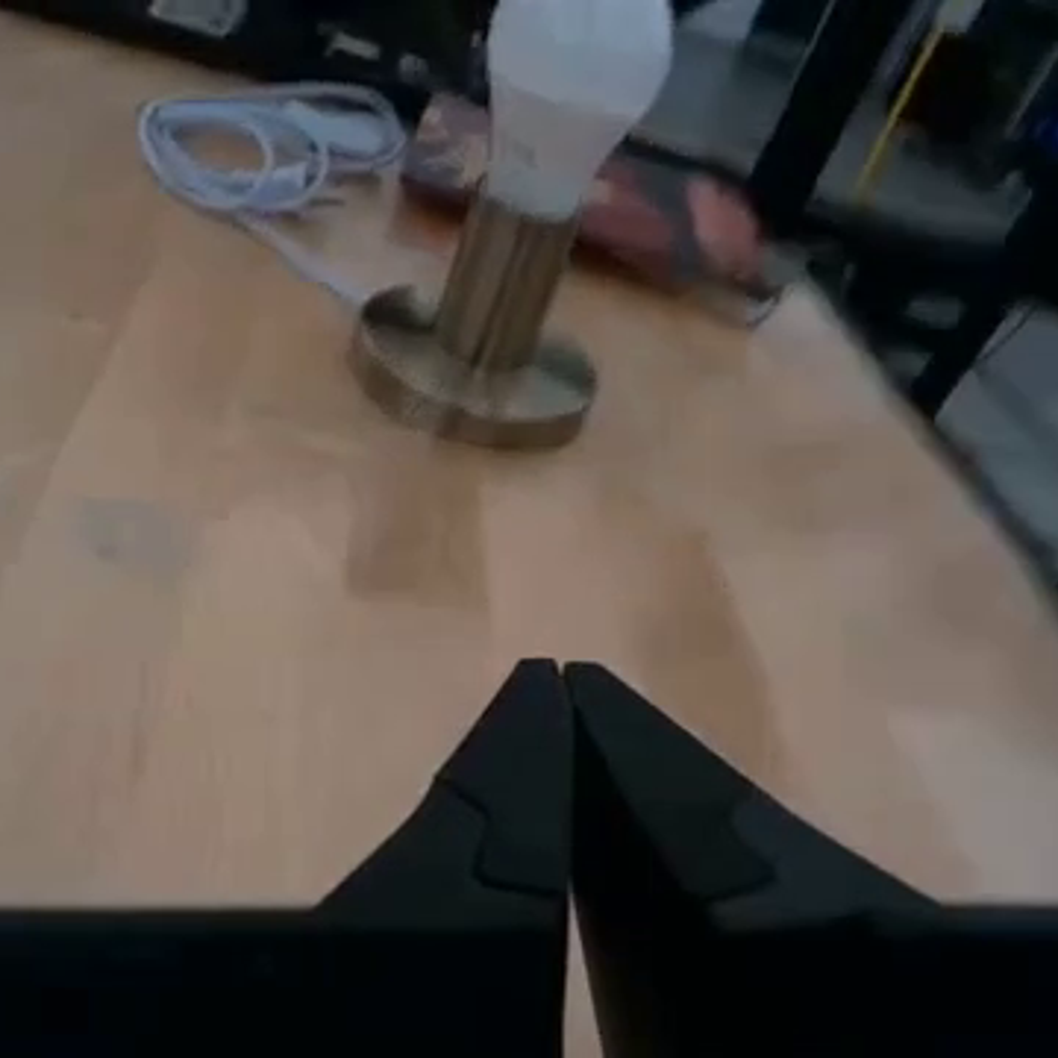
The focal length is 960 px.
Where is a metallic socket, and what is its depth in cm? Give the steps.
Location: (459, 368)
Edges: (456, 436), (514, 211)
Size in the image = √((514 − 456)² + (436 − 211)²) = 232 px
True size ≈ 8.0 cm
Depth = focal length × true size / size in the image = 960 × 8.0 / 232 = 33.1 cm
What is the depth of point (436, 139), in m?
0.542
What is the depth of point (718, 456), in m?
0.396
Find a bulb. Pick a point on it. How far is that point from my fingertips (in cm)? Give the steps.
Where the fingertips would meet: at (559, 705), depth ≈ 11.0 cm
Bulb: at (577, 48), depth ≈ 28.8 cm
Ahead = object depth − fingertip depth = 28.8 − 11.0 = 17.8 cm
Right of the fingertips ≈ 2.2 cm
Down from the fingertips ≈ -16.8 cm
Distance = √(ahead² + right² + down²) = √(17.8² + 2.2² + (-16.8)²) = 24.6 cm
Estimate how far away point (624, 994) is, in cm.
7.7
